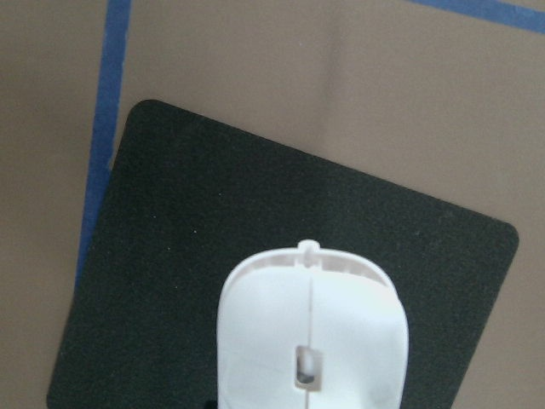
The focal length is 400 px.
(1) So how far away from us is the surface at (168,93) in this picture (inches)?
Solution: 7.1 in.
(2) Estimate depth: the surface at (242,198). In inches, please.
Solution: 7.5 in.
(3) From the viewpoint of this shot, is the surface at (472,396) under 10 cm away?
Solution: No.
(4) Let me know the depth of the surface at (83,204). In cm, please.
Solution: 18.4 cm.
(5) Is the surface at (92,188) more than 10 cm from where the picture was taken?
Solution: Yes.
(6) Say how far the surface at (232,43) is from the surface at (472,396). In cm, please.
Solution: 22.9 cm.
